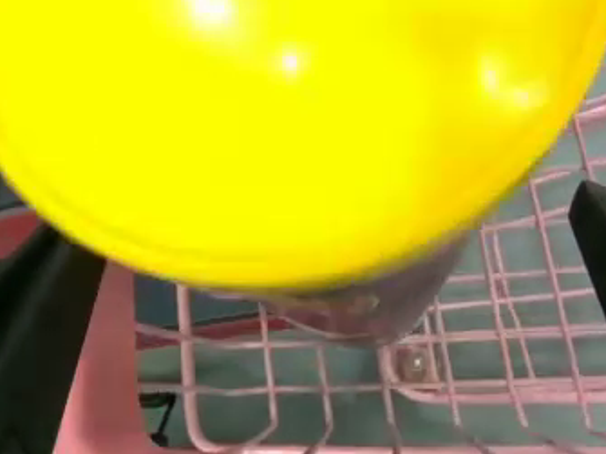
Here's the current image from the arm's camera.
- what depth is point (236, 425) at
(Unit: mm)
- 900 millimetres.
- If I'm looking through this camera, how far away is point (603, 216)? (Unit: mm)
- 110 millimetres.
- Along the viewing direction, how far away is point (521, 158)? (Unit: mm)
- 50 millimetres.
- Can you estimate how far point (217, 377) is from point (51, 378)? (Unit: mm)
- 890 millimetres.
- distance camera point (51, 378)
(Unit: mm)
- 91 millimetres.
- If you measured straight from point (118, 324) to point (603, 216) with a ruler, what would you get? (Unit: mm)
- 122 millimetres.
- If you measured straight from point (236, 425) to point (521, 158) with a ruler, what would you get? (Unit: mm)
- 912 millimetres.
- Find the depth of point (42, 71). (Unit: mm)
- 57 millimetres.
